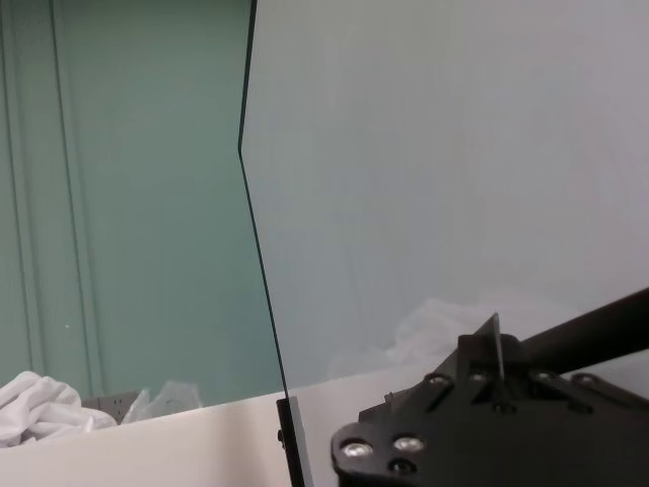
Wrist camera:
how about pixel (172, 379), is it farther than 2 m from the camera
no

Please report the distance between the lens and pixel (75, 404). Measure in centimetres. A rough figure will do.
128

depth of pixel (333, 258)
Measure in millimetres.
489

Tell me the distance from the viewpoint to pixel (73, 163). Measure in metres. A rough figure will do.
1.55

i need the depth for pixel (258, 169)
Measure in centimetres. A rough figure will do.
79

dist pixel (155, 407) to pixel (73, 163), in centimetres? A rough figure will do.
80

